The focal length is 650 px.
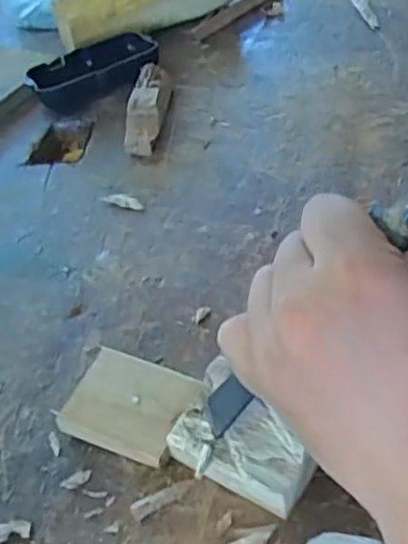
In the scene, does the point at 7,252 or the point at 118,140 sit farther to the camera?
the point at 118,140

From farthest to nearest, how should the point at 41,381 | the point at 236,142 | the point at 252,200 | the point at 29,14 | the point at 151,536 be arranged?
the point at 29,14 → the point at 236,142 → the point at 252,200 → the point at 41,381 → the point at 151,536

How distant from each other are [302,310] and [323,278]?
1.3 centimetres

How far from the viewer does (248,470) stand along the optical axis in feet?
0.881

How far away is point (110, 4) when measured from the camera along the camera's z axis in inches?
22.75

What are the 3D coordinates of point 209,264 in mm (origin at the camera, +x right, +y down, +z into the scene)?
(4, -5, 387)

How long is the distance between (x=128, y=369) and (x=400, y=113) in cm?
29.2

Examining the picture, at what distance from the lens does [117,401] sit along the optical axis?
12.30 inches

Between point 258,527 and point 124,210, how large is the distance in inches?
8.96

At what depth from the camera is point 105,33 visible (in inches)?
22.80

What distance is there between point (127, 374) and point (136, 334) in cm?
3.8

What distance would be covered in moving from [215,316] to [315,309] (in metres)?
0.149

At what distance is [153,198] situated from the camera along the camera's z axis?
43.7 cm

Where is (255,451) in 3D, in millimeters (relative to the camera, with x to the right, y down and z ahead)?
(21, 75, 272)

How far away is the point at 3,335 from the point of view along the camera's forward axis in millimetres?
365

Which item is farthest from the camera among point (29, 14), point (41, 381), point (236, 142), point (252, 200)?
point (29, 14)

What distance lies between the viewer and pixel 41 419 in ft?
1.060

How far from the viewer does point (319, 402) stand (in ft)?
0.727

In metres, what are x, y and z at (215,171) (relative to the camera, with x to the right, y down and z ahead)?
(0.008, -0.071, 0.450)

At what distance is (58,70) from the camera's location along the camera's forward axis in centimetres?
53.6

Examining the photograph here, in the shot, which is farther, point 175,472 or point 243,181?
point 243,181

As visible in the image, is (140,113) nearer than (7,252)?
No

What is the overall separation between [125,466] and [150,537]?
0.036 meters
